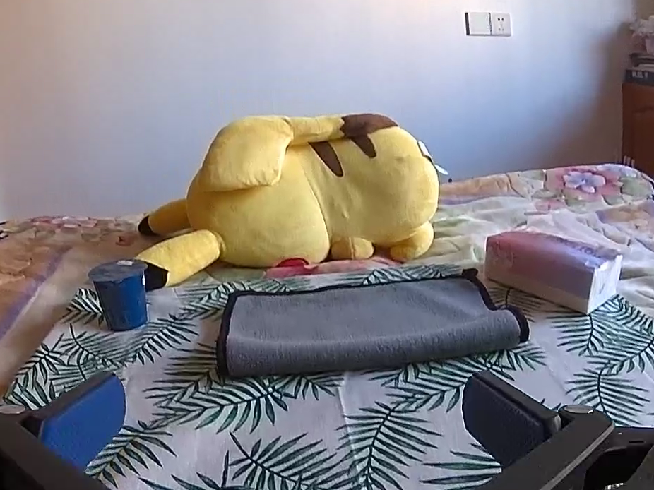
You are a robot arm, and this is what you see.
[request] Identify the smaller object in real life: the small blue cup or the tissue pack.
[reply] the small blue cup
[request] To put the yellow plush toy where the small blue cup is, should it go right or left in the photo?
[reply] left
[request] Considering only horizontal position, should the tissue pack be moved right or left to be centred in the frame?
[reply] left
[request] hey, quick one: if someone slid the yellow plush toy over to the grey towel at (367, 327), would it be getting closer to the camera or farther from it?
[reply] closer
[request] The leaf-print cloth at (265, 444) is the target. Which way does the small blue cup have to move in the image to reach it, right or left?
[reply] right
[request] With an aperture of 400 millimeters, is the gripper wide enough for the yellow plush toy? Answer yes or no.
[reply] yes
